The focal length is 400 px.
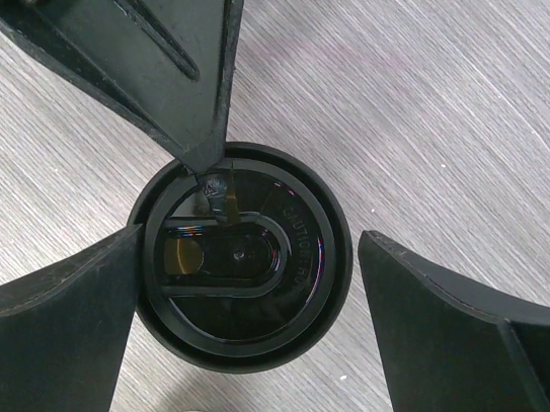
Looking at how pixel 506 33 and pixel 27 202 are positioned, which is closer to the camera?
pixel 27 202

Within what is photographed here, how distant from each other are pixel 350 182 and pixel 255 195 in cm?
12.8

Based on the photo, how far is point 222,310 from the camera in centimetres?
14.0

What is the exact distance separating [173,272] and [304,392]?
6.11 inches

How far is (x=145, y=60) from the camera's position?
0.348ft

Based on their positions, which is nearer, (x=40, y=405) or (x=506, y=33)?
(x=40, y=405)

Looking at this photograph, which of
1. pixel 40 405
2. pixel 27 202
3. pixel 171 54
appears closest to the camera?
pixel 40 405

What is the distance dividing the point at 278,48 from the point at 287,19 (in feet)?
0.067

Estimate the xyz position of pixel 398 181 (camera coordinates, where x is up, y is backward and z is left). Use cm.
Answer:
(1.6, -26.4, -8.1)

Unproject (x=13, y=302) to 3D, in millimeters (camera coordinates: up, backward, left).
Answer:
(-19, -76, 52)

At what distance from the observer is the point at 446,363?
3.33 inches

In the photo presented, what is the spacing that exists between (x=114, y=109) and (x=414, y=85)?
0.218 meters

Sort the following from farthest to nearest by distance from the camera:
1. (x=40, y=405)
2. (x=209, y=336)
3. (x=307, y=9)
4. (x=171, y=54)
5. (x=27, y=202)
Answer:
(x=307, y=9) > (x=27, y=202) > (x=209, y=336) > (x=171, y=54) > (x=40, y=405)

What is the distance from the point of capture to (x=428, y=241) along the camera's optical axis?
26.6cm

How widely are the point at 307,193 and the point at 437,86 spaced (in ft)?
0.576

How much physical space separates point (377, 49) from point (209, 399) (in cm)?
24.9

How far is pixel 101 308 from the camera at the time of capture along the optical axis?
0.357ft

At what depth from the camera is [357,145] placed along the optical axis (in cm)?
26.1

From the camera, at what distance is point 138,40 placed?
10.2cm

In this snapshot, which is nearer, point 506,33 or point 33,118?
point 33,118

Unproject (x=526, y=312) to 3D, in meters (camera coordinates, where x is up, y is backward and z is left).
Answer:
(-0.020, -0.076, -0.047)

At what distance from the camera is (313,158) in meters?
0.256

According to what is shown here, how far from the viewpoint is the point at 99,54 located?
102 mm
